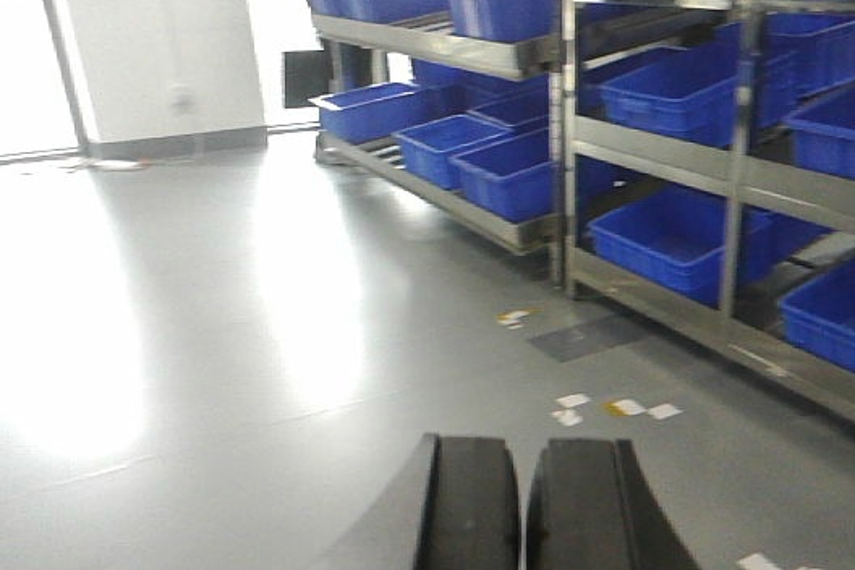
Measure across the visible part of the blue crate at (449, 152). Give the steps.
True size ≈ 41.0 cm
Edge pixels: (407, 166), (510, 132)
Apparent size = √((510 − 407)² + (166 − 132)²) = 108 px
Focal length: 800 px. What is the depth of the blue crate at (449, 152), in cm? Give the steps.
Depth = focal length × true size / apparent size = 800 × 41.0 / 108 = 303.7 cm
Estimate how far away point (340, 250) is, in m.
2.985
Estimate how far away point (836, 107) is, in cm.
166.6
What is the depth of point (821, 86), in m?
2.125
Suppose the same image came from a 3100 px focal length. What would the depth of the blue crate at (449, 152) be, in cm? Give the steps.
Depth = focal length × true size / apparent size = 3100 × 41.0 / 108 = 1176.9 cm
